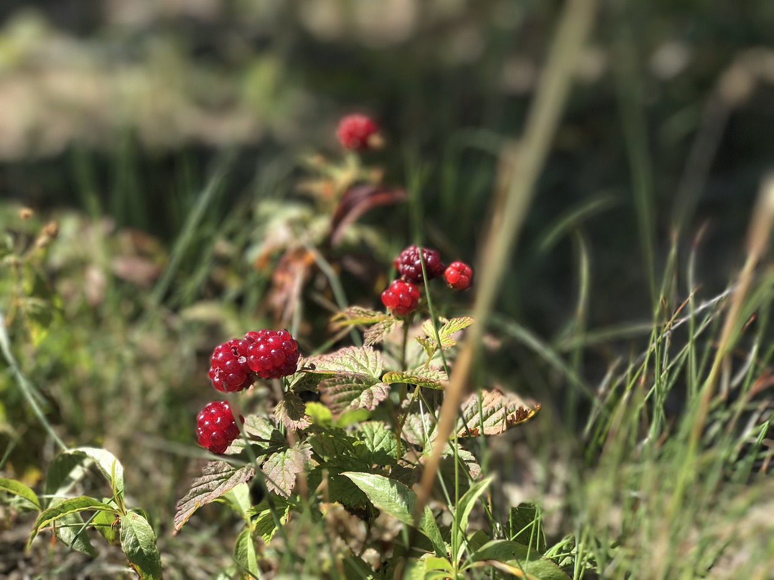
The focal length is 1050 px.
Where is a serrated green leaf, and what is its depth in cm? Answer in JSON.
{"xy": [68, 510], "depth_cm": 25.7}
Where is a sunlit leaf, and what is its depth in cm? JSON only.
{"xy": [210, 488], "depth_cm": 25.0}
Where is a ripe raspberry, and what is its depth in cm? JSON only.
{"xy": [217, 426], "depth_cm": 25.2}
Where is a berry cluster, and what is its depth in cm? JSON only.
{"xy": [240, 377], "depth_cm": 25.3}
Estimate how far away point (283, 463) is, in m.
0.251
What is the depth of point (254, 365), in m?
0.247
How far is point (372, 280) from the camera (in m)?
0.357
